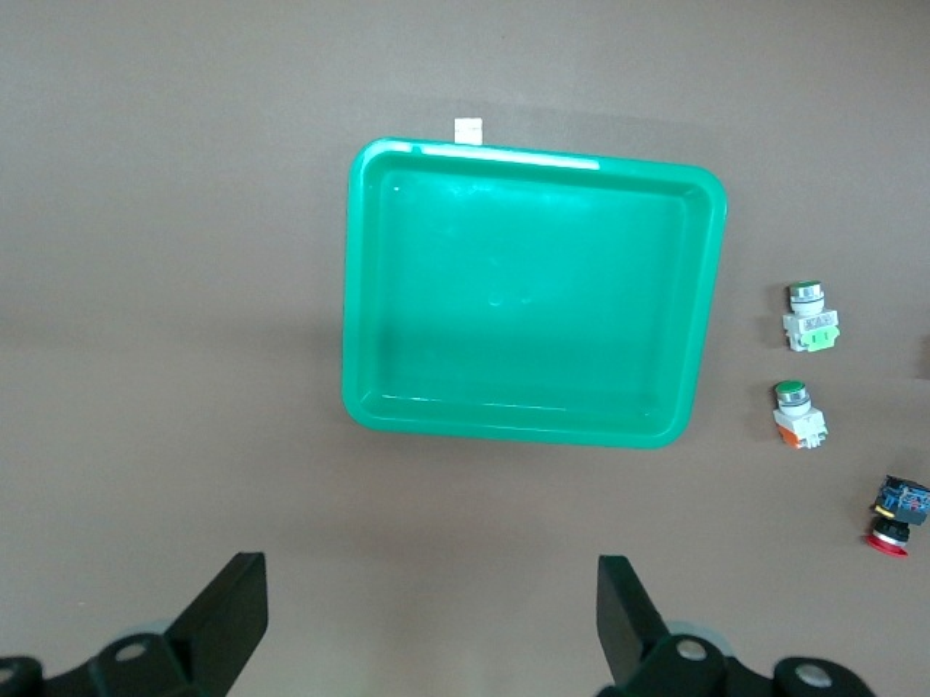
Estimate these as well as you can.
**Question:** I'd like to know the width of the green tray. I need it in centimetres.
**Answer:** 32.8 centimeters.

**Question:** If I'm looking through this camera, how far away is the green tray (centimetres)?
**Answer:** 53.0 centimeters.

